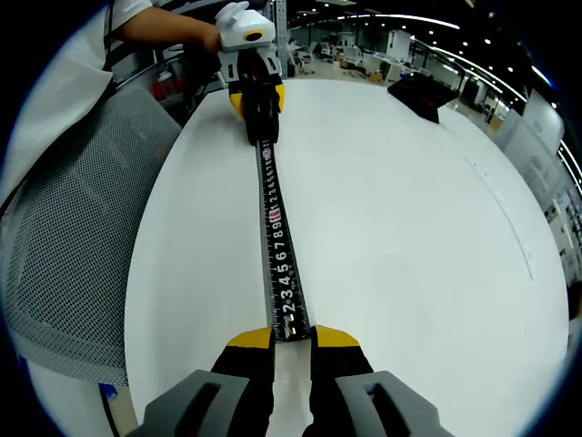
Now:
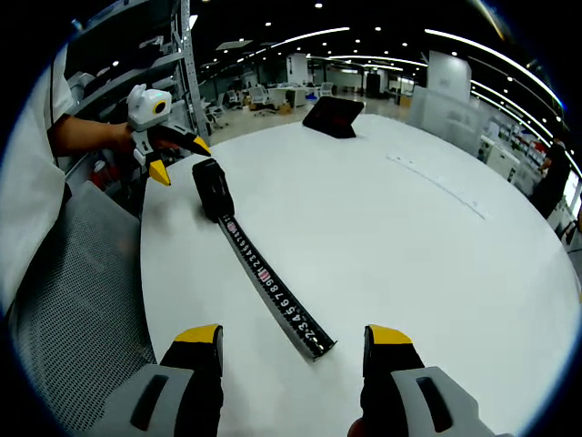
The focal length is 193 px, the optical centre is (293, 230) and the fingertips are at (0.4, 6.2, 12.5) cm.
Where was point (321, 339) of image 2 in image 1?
[298, 321]
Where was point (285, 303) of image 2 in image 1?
[281, 257]
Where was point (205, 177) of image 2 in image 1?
[255, 96]
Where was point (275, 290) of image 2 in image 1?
[278, 237]
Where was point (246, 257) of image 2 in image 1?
[267, 189]
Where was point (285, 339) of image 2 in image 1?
[262, 300]
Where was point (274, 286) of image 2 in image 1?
[279, 231]
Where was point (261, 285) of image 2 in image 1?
[266, 225]
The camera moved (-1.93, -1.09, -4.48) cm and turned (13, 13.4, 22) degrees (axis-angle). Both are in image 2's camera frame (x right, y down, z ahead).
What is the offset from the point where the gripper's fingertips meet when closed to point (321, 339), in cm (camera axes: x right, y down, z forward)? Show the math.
Match in image 1: (298, 321)
Lens distortion: too large to triangulate
Depth by eye ≈ 14.7 cm
Right of the camera ≈ 2.5 cm
Down from the camera ≈ 9.4 cm
Offset = (right, down, depth) - fingertips = (2.5, 9.4, 14.7) - (0.4, 6.2, 12.5) = (2.1, 3.2, 2.2) cm
Would closing now pinch that exact spot? no
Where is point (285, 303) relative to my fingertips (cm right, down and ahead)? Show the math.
Match in image 1: (281, 257)
Lens distortion: small
Without the rotation = (281, 257) rotated by (-13, -13.4, -22) degrees = (254, 317)
Shift in x = 254 - 285 = -31 px
Pixels from centre = 254 - 293 = -39 px
Depth = (focal length * move right - pixels from centre * move ahead) / shift = (193 * (-1.93) - (-39) * (-4.48)) / (-31) = (-372.49 - 174.72) / (-31) = -547.21 / (-31) = 17.7 cm
Right of the camera ≈ -0.8 cm
Down from the camera ≈ 7.0 cm
Offset = (right, down, depth) - fingertips = (-0.8, 7.0, 17.7) - (0.4, 6.2, 12.5) = (-1.2, 0.8, 5.2) cm
Would closing now pinch that exact spot? no
